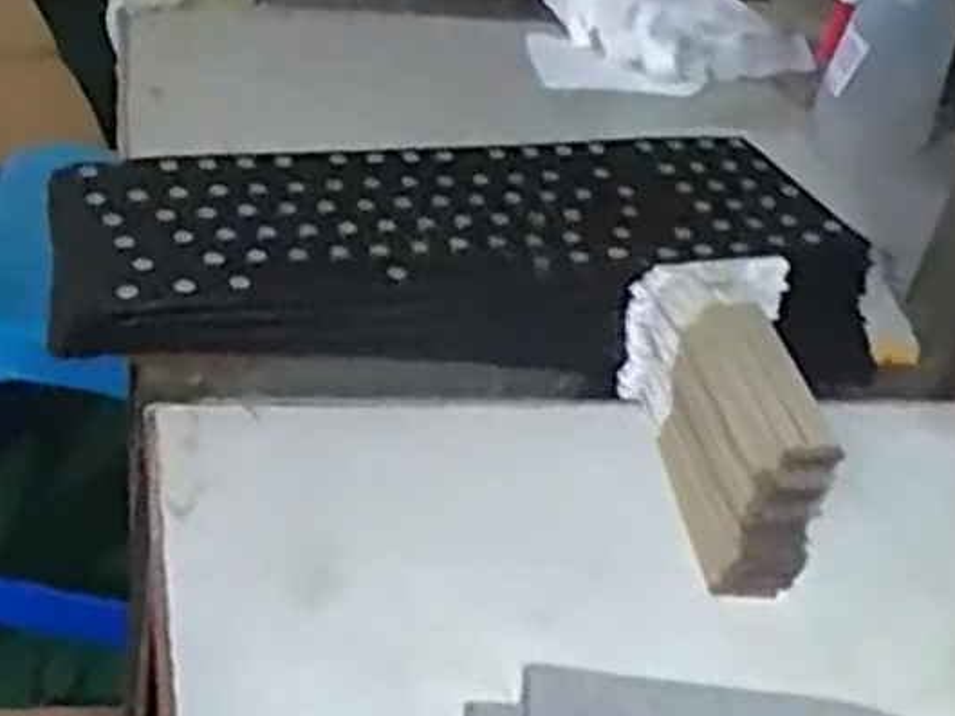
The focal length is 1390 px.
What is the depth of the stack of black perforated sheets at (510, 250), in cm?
66.0
